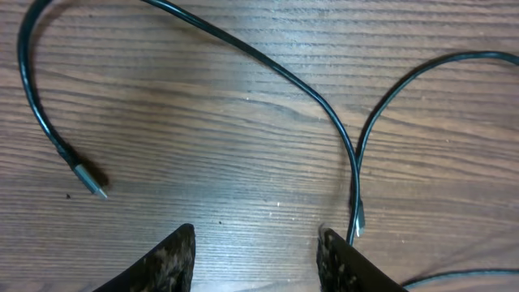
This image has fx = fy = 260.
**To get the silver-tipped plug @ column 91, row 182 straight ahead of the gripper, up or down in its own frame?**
In the tool frame, pointing straight at the silver-tipped plug @ column 91, row 182 requires the gripper to move down.

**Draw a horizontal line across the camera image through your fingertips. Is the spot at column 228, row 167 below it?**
No.

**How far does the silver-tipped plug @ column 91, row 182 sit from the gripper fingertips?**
The distance from the fingertips to the silver-tipped plug @ column 91, row 182 is 5.5 inches.

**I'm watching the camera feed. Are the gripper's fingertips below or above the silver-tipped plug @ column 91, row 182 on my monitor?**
The gripper's fingertips appear below the silver-tipped plug @ column 91, row 182 in the image.

